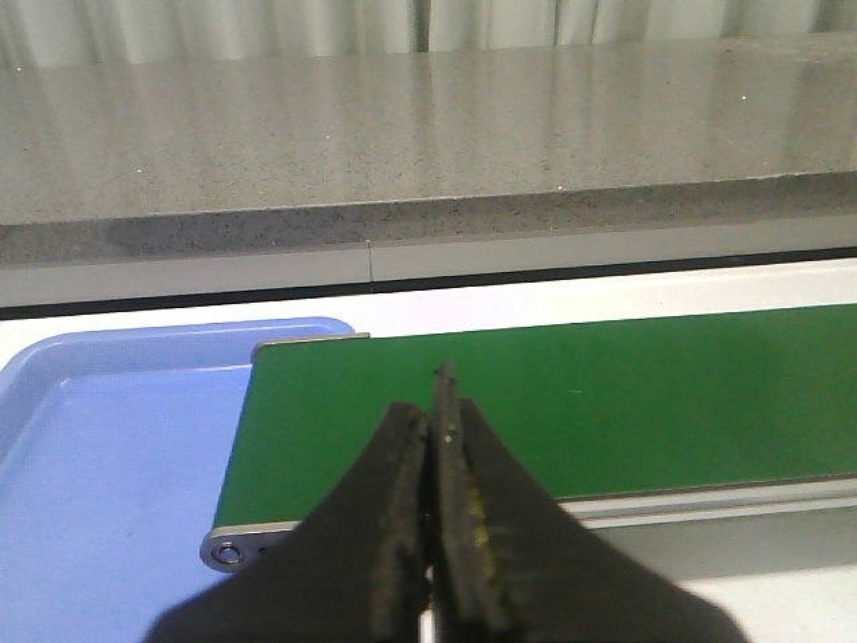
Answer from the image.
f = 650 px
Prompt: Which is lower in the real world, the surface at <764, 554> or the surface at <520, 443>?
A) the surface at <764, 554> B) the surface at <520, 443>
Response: A)

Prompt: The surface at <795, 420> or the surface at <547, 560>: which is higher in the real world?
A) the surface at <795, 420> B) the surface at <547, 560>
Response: B)

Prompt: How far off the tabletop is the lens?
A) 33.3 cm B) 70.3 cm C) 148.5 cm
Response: A)

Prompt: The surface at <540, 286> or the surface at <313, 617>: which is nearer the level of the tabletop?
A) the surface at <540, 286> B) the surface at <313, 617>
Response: A)

